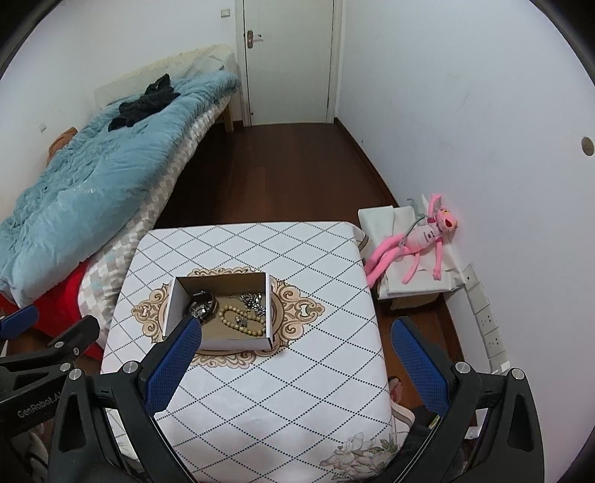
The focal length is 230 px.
estimated depth of point (243, 313): 41.2 centimetres.
far object point (307, 403) vs point (258, 127): Point (258, 127).
point (243, 114) depth estimate: 197.2 centimetres.
